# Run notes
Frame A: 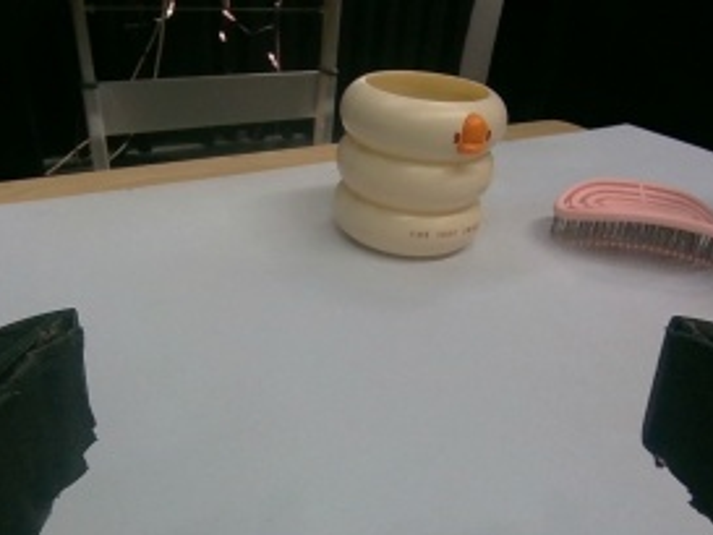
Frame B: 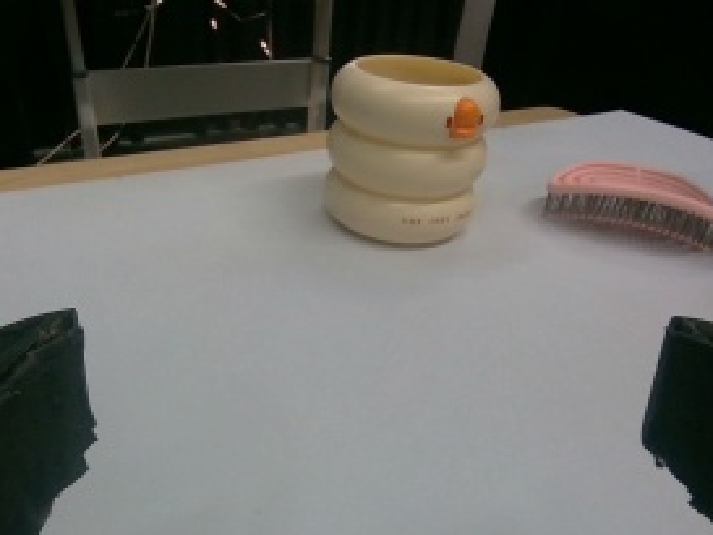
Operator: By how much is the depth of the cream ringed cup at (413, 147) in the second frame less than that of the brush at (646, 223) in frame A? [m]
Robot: 0.051 meters.
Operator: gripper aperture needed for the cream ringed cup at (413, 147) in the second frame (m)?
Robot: 0.098 meters.
